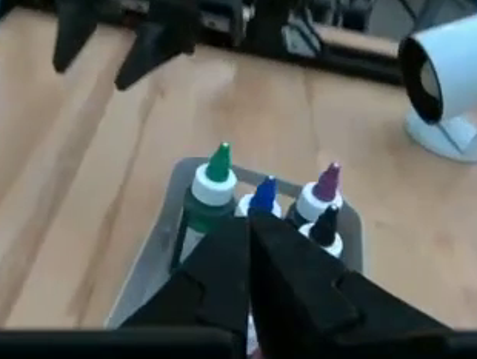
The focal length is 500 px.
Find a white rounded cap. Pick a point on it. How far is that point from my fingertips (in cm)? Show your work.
Where the fingertips would meet: pixel (246, 226), depth: about 10.9 cm
White rounded cap: pixel (214, 193), depth: about 31.6 cm
Ahead = object depth - fingertip depth = 31.6 - 10.9 = 20.7 cm
Right of the fingertips: about 0.0 cm
Down from the fingertips: about 1.5 cm
Distance = sqrt(ahead^2 + right^2 + down^2) = sqrt(20.7^2 + 0.0^2 + 1.5^2) = 20.8 cm
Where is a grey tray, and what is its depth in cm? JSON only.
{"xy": [150, 271], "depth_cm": 35.3}
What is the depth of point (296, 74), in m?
0.697
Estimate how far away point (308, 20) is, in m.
0.701
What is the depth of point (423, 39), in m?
0.541
